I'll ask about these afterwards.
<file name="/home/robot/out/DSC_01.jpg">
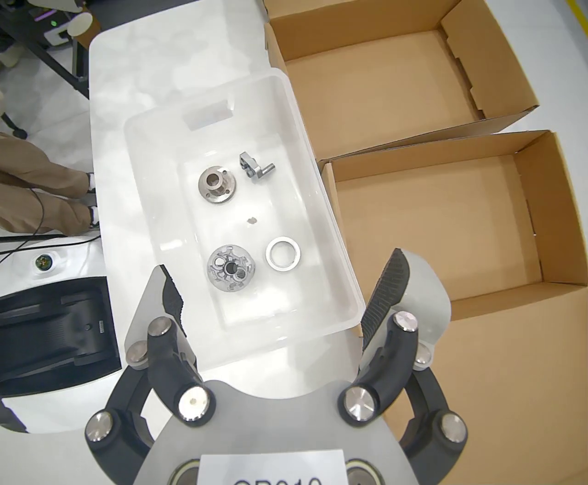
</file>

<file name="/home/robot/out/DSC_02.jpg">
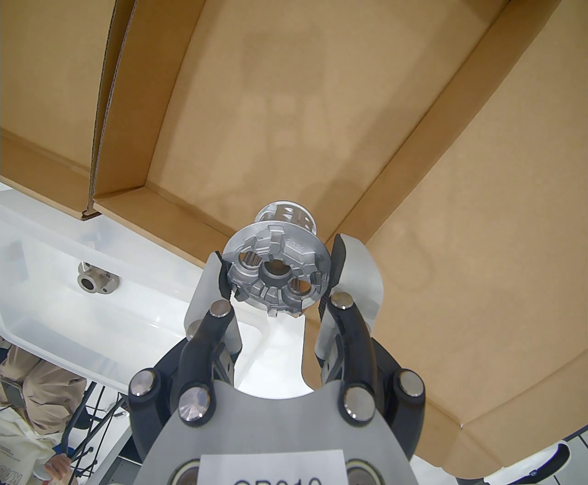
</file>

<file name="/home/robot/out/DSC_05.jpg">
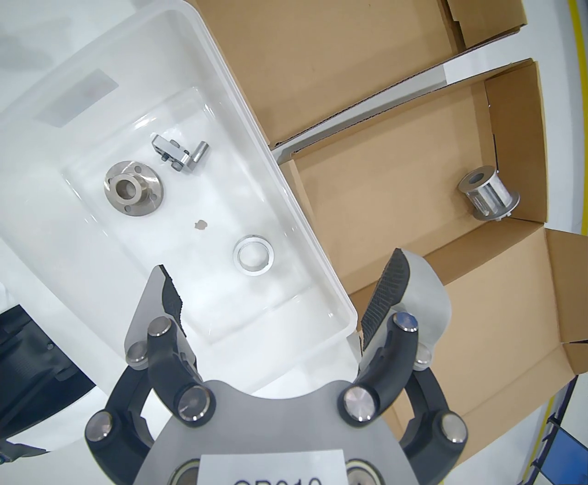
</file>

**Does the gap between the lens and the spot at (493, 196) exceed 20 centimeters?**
Yes

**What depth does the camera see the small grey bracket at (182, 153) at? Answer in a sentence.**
Seen from the camera, the small grey bracket at (182, 153) lies at a depth of 21.5 centimeters.

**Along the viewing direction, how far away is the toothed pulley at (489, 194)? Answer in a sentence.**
The estimated depth of the toothed pulley at (489, 194) from the camera is 26.5 centimeters.

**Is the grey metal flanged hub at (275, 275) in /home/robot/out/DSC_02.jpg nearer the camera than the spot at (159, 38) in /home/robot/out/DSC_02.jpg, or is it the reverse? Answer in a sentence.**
Of the grey metal flanged hub at (275, 275) in /home/robot/out/DSC_02.jpg and the spot at (159, 38) in /home/robot/out/DSC_02.jpg, the lower depth value goes to the grey metal flanged hub at (275, 275) in /home/robot/out/DSC_02.jpg.

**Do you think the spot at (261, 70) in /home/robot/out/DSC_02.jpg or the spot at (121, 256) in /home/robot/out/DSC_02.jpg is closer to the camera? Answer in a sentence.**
Looking at the spot at (261, 70) in /home/robot/out/DSC_02.jpg and the spot at (121, 256) in /home/robot/out/DSC_02.jpg, what sits nearer the lens is the spot at (261, 70) in /home/robot/out/DSC_02.jpg.

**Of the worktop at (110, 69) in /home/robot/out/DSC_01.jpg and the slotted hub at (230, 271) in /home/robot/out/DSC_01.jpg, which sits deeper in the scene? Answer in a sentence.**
Between the worktop at (110, 69) in /home/robot/out/DSC_01.jpg and the slotted hub at (230, 271) in /home/robot/out/DSC_01.jpg, the object deeper in the scene is the worktop.

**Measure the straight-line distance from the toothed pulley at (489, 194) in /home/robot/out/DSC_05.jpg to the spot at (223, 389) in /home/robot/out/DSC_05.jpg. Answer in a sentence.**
The vector from the toothed pulley at (489, 194) in /home/robot/out/DSC_05.jpg to the spot at (223, 389) in /home/robot/out/DSC_05.jpg has a length of 35.8 centimeters.

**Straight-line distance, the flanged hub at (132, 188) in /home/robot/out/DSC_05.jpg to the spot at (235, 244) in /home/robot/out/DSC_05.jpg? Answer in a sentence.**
The segment joining the flanged hub at (132, 188) in /home/robot/out/DSC_05.jpg and the spot at (235, 244) in /home/robot/out/DSC_05.jpg has a length of 12.3 centimeters.

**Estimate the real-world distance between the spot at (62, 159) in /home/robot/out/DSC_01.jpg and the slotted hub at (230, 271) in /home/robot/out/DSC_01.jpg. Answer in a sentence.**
The spot at (62, 159) in /home/robot/out/DSC_01.jpg and the slotted hub at (230, 271) in /home/robot/out/DSC_01.jpg are 140.7 centimeters apart.

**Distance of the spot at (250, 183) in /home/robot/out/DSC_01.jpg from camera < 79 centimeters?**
Yes

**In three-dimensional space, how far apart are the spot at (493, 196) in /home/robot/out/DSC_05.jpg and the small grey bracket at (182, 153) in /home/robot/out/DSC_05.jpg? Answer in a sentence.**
A straight line from the spot at (493, 196) in /home/robot/out/DSC_05.jpg to the small grey bracket at (182, 153) in /home/robot/out/DSC_05.jpg would be 37.6 centimeters long.

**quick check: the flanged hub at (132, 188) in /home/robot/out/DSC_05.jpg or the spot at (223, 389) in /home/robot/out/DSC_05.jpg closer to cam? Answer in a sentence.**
The nearer to the camera, of the flanged hub at (132, 188) in /home/robot/out/DSC_05.jpg and the spot at (223, 389) in /home/robot/out/DSC_05.jpg, is the spot at (223, 389) in /home/robot/out/DSC_05.jpg.

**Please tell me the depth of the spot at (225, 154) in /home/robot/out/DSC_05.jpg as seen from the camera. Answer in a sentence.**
The distance from the camera to the spot at (225, 154) in /home/robot/out/DSC_05.jpg is 24.1 centimeters.

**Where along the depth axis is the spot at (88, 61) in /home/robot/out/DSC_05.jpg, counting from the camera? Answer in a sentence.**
Seen from the camera, the spot at (88, 61) in /home/robot/out/DSC_05.jpg lies at a depth of 19.1 centimeters.

